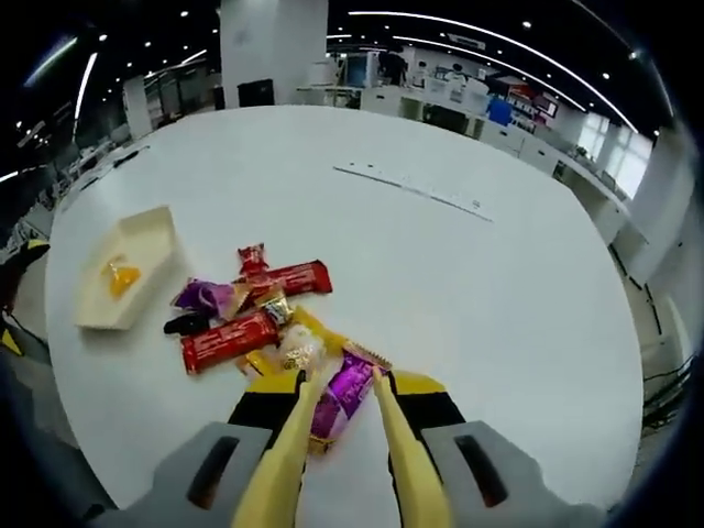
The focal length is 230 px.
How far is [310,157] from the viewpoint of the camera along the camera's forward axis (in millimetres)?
424

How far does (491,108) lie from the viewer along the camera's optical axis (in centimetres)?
144.7

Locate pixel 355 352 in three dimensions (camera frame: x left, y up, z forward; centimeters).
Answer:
(-0.6, -6.1, 16.4)

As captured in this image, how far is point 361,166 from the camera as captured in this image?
0.399 metres

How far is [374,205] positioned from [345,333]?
0.196 m

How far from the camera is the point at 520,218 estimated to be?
33.7 centimetres

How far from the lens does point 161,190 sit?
0.351 metres

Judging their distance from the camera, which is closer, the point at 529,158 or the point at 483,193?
the point at 483,193

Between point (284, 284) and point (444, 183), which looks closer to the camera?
point (284, 284)

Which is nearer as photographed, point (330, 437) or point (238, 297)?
point (330, 437)

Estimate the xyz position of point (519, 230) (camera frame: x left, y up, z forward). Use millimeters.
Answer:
(-292, 67, 311)

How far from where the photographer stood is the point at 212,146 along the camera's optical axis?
20.09 inches

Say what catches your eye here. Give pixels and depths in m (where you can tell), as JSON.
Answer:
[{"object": "table", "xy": [495, 286], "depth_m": 0.229}, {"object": "tray", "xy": [138, 246]}, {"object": "thin strip", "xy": [414, 187], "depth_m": 0.360}, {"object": "purple packet", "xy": [350, 387], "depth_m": 0.144}]

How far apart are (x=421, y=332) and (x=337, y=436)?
0.112m

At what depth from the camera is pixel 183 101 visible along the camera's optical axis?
137.34 inches

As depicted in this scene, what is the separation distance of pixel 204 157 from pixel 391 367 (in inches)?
23.73

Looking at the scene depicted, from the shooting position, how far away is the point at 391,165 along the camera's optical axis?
414 mm

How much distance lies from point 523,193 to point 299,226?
1.704ft
